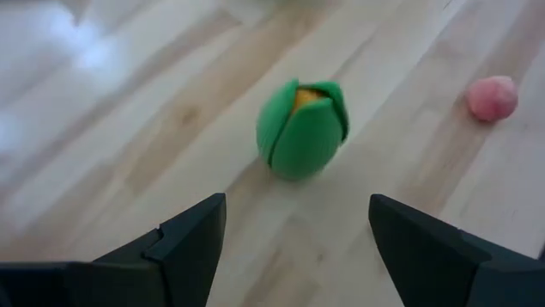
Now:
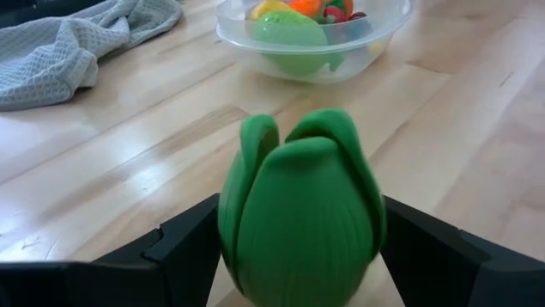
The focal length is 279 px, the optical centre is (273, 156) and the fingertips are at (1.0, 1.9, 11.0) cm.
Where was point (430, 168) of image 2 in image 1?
[378, 80]
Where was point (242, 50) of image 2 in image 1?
out of view
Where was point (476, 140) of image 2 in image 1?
[414, 57]
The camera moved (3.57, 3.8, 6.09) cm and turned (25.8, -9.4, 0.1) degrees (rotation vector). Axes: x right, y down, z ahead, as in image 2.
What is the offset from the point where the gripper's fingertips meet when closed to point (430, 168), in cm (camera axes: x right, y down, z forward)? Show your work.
In image 1: (378, 80)
Lens distortion: small
With the camera's turn undone = (378, 80) rotated by (-25.8, 9.4, -0.1) degrees = (432, 207)
Parallax in y = 207 − 168 = 39 px
Pixels from centre = 207 − 156 = 51 px
Depth = (focal length × move down − pixels from centre × move ahead) / parallax = (279 × 3.8 − 51 × 6.09) / 39 = (1060.2 − 310.59) / 39 = 749.61 / 39 = 19.2 cm
Right of the camera = (x − centre x) × depth / focal length = (430 − 273) × 19.2 / 279 = 10.8 cm
Down from the camera = (y − centre y) × depth / focal length = (168 − 156) × 19.2 / 279 = 0.8 cm
Offset = (right, down, depth) − fingertips = (10.8, 0.8, 19.2) − (1.0, 1.9, 11.0) = (9.8, -1.1, 8.2) cm
Would closing now pinch that exact spot? no
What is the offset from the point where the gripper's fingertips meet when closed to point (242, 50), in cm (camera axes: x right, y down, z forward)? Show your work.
In image 1: out of view, so can't triangulate
Depth by eye ≈ 27.1 cm
Right of the camera = (x − centre x) × depth / focal length = (242 − 273) × 27.1 / 279 = -3.0 cm
Down from the camera = (y − centre y) × depth / focal length = (50 − 156) × 27.1 / 279 = -10.3 cm
Offset = (right, down, depth) − fingertips = (-3.0, -10.3, 27.1) − (1.0, 1.9, 11.0) = (-4.0, -12.2, 16.1) cm
Would closing now pinch that exact spot? no
